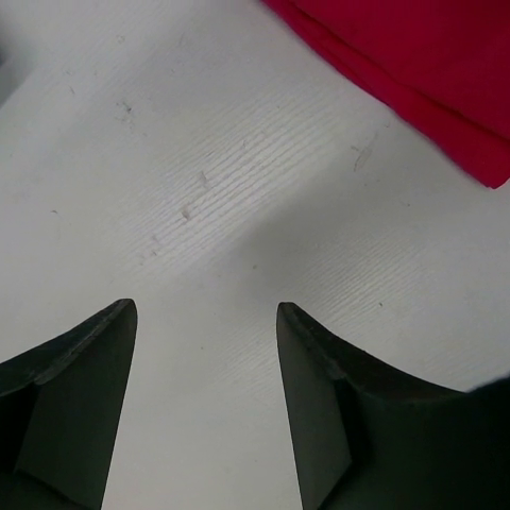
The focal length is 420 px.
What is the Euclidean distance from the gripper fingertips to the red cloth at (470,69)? Roughly 21.7 cm.
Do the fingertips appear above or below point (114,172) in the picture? Below.
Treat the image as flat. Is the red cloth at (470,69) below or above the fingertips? Above.
